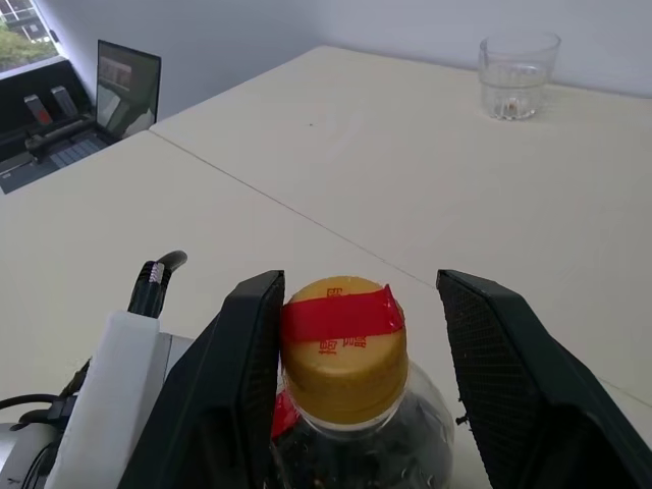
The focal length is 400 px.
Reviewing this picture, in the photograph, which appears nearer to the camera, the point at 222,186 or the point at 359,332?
the point at 359,332

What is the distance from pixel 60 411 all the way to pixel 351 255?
25.5 cm

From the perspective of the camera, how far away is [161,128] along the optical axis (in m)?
0.628

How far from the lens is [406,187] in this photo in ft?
1.362

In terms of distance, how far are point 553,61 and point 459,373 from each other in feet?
1.619

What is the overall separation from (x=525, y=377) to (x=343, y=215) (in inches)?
13.39

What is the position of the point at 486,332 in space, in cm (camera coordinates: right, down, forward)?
(3.2, 1.7, 7.6)

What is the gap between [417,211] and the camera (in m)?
0.386

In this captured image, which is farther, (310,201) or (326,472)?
(310,201)

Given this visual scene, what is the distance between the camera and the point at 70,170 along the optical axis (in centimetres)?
57.1

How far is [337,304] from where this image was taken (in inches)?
3.61

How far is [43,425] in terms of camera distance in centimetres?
12.7

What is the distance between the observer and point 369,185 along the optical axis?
42.9cm

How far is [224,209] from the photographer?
1.445 feet

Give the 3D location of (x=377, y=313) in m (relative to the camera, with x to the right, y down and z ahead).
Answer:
(0.013, 0.015, 0.089)

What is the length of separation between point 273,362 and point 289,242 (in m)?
0.299

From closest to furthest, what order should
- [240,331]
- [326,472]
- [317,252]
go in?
1. [240,331]
2. [326,472]
3. [317,252]

